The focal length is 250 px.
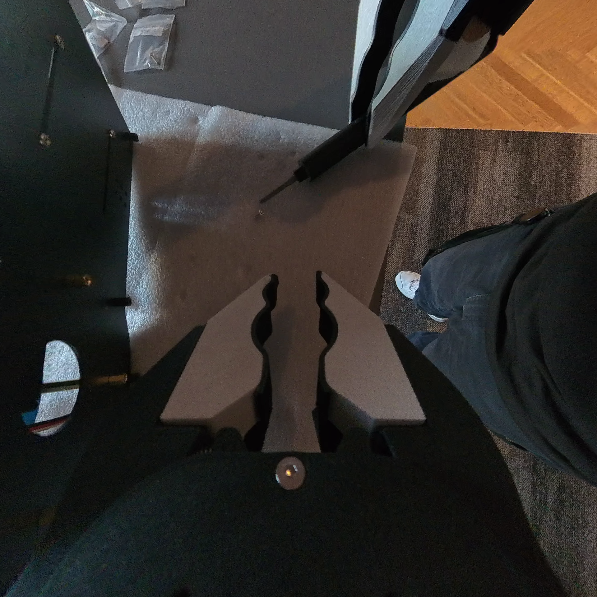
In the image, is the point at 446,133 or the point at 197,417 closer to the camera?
the point at 197,417

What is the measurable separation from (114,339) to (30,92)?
130 millimetres

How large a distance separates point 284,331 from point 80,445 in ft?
0.400

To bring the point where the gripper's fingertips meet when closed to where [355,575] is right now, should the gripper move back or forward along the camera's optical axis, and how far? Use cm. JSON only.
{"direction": "back", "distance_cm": 11.4}

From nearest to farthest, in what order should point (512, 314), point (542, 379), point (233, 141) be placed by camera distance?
point (233, 141) < point (542, 379) < point (512, 314)

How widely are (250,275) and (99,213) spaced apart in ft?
0.328

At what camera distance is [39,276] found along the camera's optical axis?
0.105 m

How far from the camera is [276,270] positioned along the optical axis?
0.183m

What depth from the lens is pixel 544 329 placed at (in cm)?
25.0

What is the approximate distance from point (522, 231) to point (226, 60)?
0.432 m

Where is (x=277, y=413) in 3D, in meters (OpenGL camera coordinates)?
(-0.014, -0.076, -0.167)

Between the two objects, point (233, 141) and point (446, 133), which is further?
point (446, 133)

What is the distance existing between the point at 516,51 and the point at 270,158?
194.1cm

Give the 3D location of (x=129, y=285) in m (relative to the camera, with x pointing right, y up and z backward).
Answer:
(-0.132, 0.010, -0.196)

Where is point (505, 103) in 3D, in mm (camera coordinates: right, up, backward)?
(1025, 966, -1240)

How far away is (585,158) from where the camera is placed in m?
1.152

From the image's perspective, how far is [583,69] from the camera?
4.001 ft

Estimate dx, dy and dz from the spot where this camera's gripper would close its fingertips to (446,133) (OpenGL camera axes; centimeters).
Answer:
(73.7, 80.9, -109.7)

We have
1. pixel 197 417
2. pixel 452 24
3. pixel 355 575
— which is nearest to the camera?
pixel 355 575

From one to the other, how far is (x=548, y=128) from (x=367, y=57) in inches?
66.25

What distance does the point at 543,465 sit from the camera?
1.004 meters

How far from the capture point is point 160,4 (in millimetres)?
241

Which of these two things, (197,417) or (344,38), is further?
(344,38)

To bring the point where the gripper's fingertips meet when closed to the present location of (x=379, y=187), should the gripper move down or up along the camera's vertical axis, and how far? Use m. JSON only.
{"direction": "up", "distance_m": 0.066}

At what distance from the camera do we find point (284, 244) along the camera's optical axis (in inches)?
7.30

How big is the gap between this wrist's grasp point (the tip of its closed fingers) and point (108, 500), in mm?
122

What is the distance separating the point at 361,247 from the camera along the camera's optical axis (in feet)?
0.582
